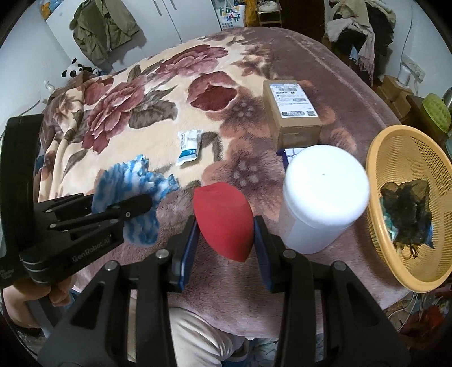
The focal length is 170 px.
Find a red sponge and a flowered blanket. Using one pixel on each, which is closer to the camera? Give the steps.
Red sponge: at (223, 213), depth ≈ 10.1 cm
Flowered blanket: at (204, 83), depth ≈ 52.7 cm
Compare the depths: 10.1 < 52.7
Answer: red sponge
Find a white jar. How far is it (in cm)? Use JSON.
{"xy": [325, 189], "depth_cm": 14.5}
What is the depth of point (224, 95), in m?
0.460
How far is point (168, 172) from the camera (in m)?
0.393
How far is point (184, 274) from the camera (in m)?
0.066
